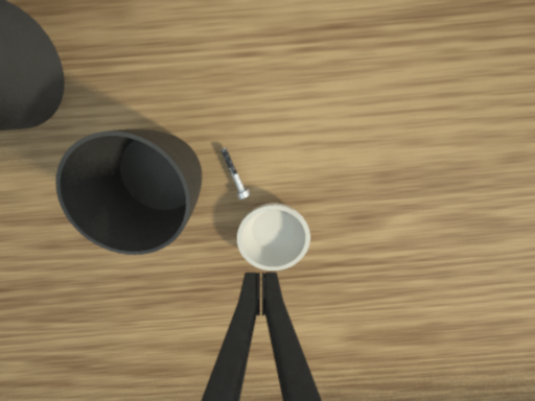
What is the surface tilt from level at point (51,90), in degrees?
Approx. 90 degrees

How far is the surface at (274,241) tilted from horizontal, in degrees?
Approx. 0 degrees

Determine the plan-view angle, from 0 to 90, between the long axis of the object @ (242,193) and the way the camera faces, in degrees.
Approx. 17 degrees

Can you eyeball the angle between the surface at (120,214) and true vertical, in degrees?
Approx. 6 degrees

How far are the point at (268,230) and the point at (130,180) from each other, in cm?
Approx. 10.4 centimeters

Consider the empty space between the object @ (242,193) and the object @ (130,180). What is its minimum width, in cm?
Approx. 1.6 centimeters

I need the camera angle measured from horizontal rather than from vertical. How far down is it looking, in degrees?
Approx. 70 degrees

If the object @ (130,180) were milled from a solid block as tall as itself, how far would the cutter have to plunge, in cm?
Approx. 5.0 centimeters

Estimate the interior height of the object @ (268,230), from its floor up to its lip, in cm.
Approx. 1.5 centimeters

